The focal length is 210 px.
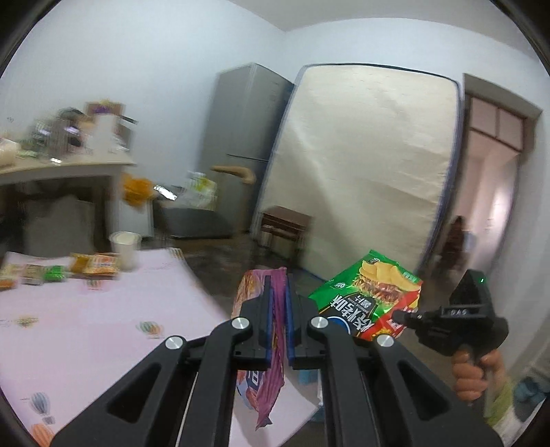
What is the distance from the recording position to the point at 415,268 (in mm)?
1161

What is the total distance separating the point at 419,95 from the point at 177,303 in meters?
1.759

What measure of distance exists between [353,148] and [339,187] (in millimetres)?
316

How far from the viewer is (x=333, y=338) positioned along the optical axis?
7.1 centimetres

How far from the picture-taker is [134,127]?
1.415m

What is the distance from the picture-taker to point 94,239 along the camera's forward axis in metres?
1.012

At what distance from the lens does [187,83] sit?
5.080 feet

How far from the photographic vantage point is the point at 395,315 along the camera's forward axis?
0.759 feet

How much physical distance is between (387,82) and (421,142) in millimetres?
548

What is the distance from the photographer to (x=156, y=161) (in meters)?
1.713

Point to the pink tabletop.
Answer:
[86,330]

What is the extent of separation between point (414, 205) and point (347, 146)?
2.066 ft

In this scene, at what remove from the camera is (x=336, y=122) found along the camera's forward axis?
1.412 meters

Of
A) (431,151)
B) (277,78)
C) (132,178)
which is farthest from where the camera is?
(277,78)

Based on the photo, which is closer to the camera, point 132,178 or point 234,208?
point 132,178

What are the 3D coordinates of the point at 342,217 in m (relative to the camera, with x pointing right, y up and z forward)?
(0.477, 0.103, 1.433)

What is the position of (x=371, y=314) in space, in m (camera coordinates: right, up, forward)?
(0.128, -0.110, 0.243)

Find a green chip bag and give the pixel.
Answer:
(371, 296)

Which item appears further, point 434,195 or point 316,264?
point 316,264

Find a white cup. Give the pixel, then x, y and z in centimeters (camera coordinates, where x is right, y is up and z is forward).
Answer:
(125, 249), at (-37.2, -4.3, 42.9)
